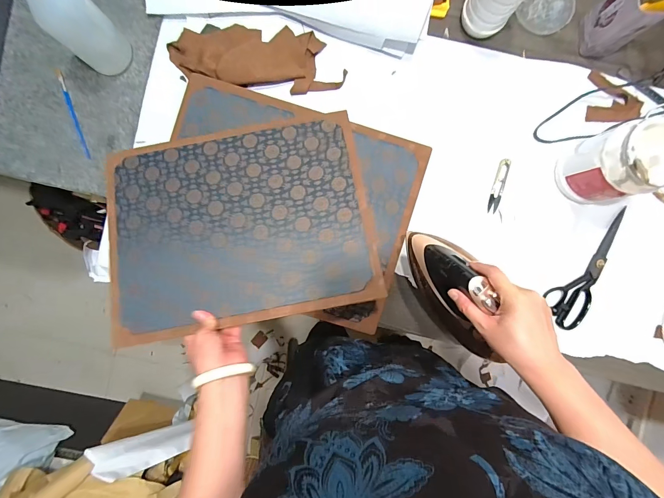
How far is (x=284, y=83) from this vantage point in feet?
1.938

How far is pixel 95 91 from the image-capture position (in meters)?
0.572

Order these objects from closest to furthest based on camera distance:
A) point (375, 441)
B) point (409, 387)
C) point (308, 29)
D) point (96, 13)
1. point (375, 441)
2. point (409, 387)
3. point (96, 13)
4. point (308, 29)

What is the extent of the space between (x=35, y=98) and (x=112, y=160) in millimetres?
179

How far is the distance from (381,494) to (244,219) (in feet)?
1.393

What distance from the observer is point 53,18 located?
45.7cm

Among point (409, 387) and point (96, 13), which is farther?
point (96, 13)

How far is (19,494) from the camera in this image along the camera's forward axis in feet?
2.433

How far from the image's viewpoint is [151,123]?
1.953ft

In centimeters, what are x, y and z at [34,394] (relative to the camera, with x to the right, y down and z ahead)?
(-98.1, 48.0, 106.5)

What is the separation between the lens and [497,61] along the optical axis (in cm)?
60.3

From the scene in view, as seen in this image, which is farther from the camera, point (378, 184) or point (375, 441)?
point (378, 184)

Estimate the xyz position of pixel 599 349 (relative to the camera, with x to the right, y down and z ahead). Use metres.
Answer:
(0.504, 0.189, 0.609)

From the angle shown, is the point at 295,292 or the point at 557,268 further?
the point at 557,268

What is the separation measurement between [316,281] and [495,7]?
0.536 meters

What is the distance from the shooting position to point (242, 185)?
0.535 m

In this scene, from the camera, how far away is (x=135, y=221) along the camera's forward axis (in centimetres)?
52.6

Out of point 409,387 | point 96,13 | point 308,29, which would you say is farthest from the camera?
point 308,29

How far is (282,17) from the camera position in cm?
59.5

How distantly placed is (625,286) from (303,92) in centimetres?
70.5

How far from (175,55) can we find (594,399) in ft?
2.608

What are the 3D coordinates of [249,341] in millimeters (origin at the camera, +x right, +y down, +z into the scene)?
(-335, 372, 1308)

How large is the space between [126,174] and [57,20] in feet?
0.729
